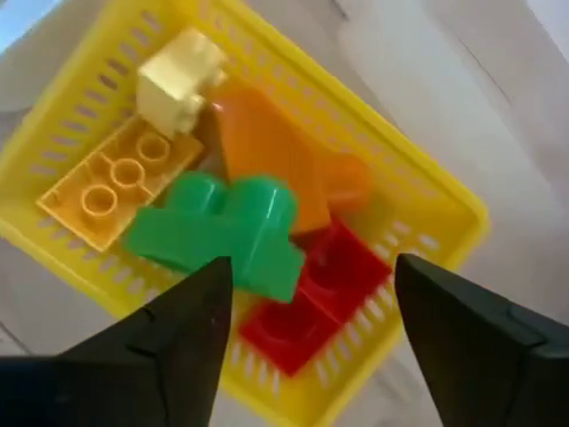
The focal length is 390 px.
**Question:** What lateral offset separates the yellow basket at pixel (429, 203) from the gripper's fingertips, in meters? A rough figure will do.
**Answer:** 0.05 to the right

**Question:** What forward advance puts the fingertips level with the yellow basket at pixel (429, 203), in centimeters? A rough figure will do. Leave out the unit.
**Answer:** 5

